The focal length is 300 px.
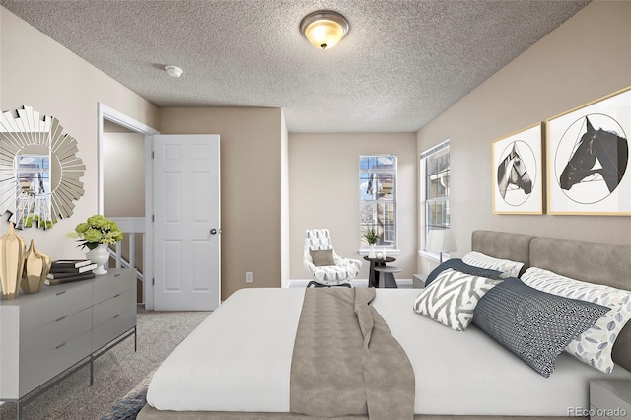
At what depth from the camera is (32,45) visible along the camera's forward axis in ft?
7.18

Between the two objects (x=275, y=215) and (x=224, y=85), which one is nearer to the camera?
(x=224, y=85)

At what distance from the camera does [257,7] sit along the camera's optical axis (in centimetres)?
196

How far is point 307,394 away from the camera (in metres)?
1.25

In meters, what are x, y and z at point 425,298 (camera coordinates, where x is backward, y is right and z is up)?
(-2.00, 0.74, -0.60)

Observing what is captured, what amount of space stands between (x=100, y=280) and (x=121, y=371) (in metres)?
0.78

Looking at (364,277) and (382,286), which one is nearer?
(382,286)

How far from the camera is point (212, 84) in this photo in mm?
3195

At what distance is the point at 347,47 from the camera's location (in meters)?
2.45

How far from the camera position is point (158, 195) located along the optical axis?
383cm

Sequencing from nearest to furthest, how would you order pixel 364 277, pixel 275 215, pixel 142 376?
pixel 142 376 → pixel 275 215 → pixel 364 277

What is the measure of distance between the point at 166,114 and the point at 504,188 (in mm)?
4116

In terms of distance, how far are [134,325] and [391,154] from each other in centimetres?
445

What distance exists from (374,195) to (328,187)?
0.83 meters

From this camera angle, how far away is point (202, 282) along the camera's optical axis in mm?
3816

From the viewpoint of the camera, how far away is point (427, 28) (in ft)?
7.11

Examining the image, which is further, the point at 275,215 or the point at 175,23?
the point at 275,215

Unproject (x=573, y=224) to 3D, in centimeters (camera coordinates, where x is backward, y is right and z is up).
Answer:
(-202, 176, -10)

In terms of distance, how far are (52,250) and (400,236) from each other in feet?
15.2

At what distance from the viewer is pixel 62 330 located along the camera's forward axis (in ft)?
6.18

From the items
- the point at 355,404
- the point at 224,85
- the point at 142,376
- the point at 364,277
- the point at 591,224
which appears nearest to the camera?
the point at 355,404

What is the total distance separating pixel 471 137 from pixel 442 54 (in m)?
1.19

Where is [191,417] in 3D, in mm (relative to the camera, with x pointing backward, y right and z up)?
(-1269, -529, -888)
